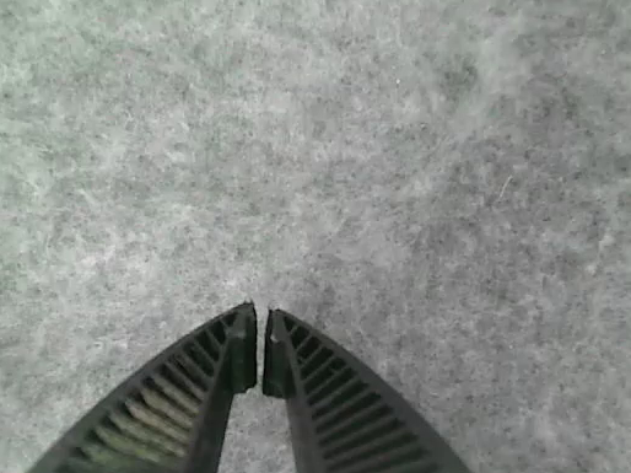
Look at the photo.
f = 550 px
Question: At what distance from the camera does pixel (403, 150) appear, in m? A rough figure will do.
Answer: around 0.15 m

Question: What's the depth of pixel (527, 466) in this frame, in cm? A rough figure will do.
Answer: around 14 cm

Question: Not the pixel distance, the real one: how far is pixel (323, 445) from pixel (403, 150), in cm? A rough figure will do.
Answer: around 8 cm

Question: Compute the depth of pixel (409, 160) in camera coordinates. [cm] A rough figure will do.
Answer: around 15 cm

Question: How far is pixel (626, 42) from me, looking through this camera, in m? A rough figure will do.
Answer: around 0.15 m

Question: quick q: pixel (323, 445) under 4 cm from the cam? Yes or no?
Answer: no

